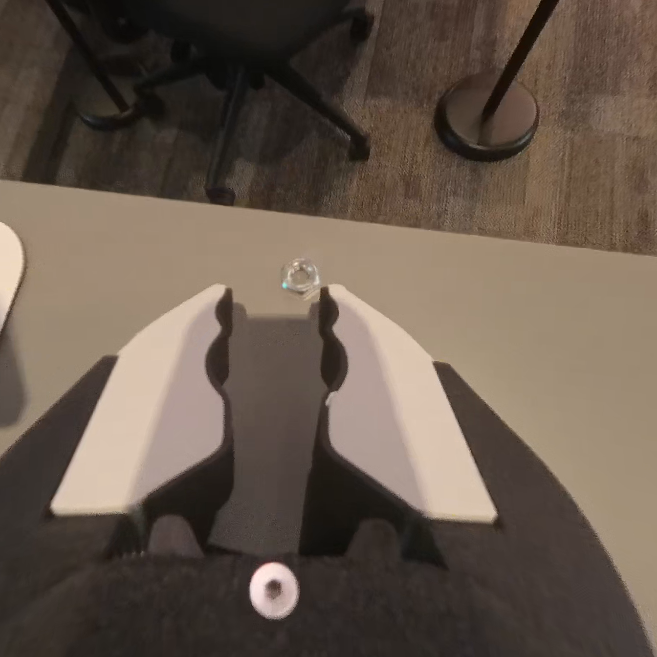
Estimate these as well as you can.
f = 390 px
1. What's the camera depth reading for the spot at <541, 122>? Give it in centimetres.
106.4 cm
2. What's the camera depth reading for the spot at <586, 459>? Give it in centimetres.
17.8 cm
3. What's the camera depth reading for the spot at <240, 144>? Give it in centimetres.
104.8 cm
